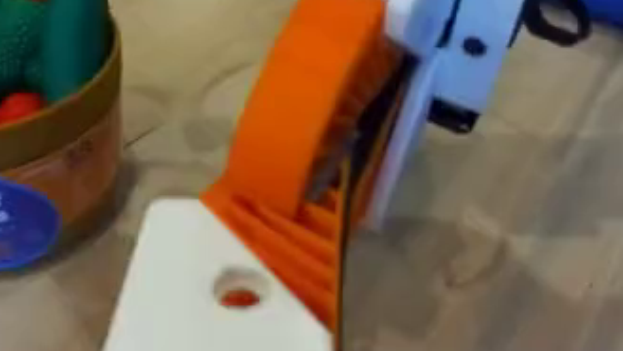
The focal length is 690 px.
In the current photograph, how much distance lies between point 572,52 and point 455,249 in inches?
10.54

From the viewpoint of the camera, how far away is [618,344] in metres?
0.352

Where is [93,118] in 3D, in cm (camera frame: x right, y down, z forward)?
(-10.2, -2.7, 32.4)

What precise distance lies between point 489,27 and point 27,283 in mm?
266

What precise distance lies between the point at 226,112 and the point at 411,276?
175 mm

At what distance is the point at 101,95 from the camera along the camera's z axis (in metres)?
0.324

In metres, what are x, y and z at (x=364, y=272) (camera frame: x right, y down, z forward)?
(0.029, 0.051, 0.374)

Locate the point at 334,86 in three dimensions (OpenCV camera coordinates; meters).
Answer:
(0.004, -0.016, 0.126)

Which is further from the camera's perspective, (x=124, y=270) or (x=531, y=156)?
(x=531, y=156)

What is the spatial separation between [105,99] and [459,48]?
18.8 cm

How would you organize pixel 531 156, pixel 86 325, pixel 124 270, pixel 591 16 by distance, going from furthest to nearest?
pixel 591 16
pixel 531 156
pixel 124 270
pixel 86 325

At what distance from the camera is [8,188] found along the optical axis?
308 mm

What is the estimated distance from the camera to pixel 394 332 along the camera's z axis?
1.138ft

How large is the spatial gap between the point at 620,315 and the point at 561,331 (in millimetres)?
37

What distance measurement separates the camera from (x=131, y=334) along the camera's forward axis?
0.336ft

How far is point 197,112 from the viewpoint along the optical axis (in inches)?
18.37

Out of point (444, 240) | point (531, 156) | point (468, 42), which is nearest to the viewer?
point (468, 42)

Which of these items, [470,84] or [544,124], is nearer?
[470,84]

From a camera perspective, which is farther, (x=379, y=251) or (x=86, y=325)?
(x=379, y=251)

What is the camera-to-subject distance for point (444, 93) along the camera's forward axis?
0.217 metres

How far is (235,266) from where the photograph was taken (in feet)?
0.377

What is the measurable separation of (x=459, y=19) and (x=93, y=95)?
0.185 m

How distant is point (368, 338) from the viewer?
1.128ft
